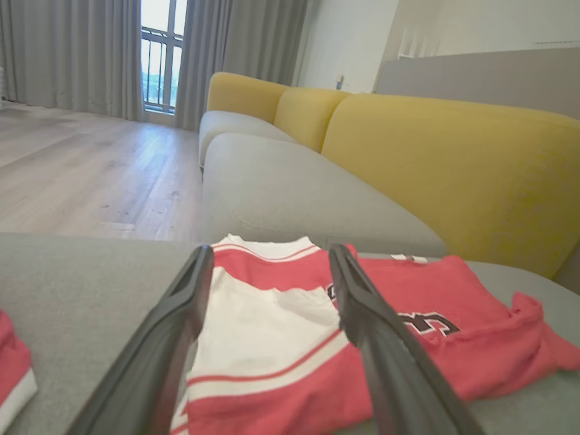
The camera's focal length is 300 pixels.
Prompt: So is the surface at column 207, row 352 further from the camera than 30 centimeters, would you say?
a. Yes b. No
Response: b

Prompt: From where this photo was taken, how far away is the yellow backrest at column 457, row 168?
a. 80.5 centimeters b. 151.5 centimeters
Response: a

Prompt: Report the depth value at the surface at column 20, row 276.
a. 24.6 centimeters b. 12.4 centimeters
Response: a

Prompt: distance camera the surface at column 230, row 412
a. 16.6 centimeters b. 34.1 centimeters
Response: a

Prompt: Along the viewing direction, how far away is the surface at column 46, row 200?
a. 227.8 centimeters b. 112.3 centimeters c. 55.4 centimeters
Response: b

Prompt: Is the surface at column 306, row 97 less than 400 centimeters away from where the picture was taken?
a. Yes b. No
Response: a

